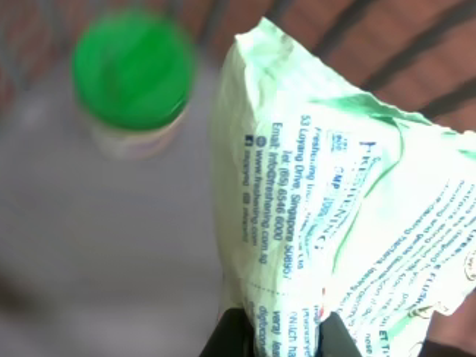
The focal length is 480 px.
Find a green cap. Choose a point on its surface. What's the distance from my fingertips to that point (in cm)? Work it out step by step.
Where the fingertips would meet: at (273, 336), depth ≈ 9.5 cm
Green cap: at (132, 57), depth ≈ 25.0 cm
Ahead = object depth − fingertip depth = 25.0 − 9.5 = 15.5 cm
Right of the fingertips ≈ -7.6 cm
Down from the fingertips ≈ -9.2 cm
Distance = √(ahead² + right² + down²) = √(15.5² + (-7.6)² + (-9.2)²) = 19.6 cm
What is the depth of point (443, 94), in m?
0.25
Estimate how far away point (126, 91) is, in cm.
24.6
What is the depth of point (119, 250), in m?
0.31
